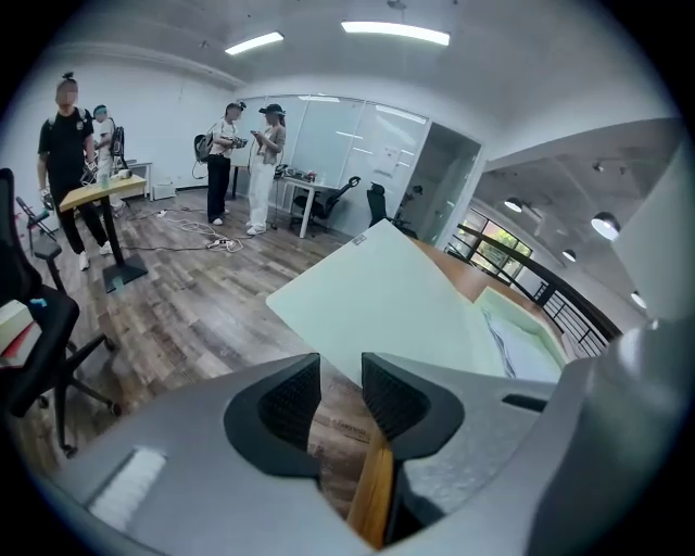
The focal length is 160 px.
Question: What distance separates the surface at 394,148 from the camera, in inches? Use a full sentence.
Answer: In this image, the depth of the surface at 394,148 is roughly 86.6 in.

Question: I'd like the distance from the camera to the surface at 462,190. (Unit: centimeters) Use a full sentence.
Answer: The surface at 462,190 is at a depth of 217.8 cm.

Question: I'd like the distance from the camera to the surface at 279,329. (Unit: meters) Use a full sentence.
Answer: From the viewpoint of this photo, the surface at 279,329 is 1.013 m away.

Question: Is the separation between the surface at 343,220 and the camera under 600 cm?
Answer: Yes

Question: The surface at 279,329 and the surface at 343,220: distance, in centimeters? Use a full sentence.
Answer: The 3D distance between the surface at 279,329 and the surface at 343,220 comes to 244.3 cm.

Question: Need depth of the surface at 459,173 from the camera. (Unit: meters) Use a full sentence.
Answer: The surface at 459,173 lies at roughly 2.513 m from the camera.

